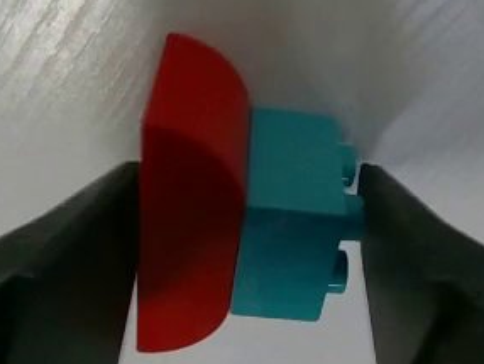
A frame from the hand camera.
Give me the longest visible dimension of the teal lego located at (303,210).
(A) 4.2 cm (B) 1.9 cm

(A) 4.2 cm

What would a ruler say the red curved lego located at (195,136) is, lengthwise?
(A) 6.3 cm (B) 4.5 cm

(A) 6.3 cm

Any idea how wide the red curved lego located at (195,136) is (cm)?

1.8 cm

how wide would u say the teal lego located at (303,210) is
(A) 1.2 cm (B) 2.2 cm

(B) 2.2 cm

